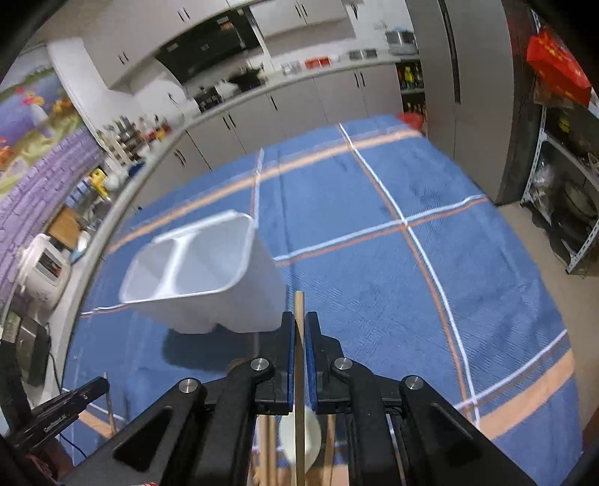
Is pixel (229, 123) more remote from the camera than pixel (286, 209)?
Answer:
Yes
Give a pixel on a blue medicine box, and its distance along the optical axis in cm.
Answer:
This photo doesn't show any blue medicine box.
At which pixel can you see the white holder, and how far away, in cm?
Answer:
(195, 276), 19 centimeters
